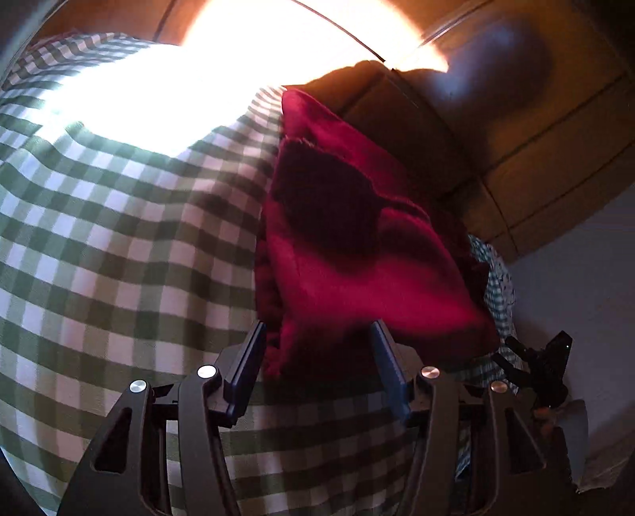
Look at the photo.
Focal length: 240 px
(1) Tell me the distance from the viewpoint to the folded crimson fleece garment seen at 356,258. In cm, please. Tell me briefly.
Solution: The folded crimson fleece garment seen at 356,258 is at a depth of 16.6 cm.
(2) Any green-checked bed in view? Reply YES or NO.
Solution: YES
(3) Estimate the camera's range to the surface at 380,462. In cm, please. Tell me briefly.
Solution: The estimated depth of the surface at 380,462 from the camera is 12.9 cm.
